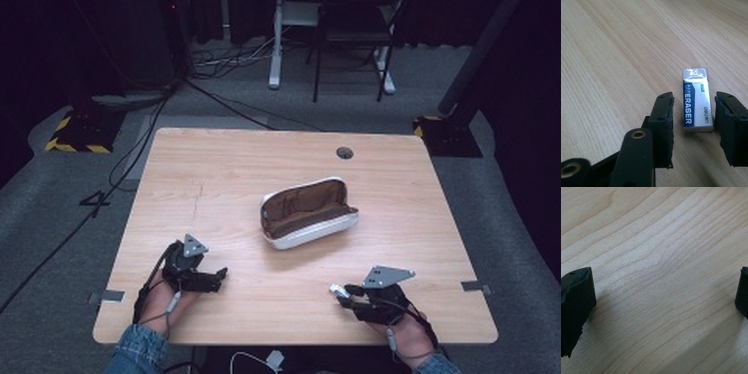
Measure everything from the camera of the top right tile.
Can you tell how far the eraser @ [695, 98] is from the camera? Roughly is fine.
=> Around 106 millimetres.
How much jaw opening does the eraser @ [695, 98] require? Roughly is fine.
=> I'd put it at 16 millimetres.
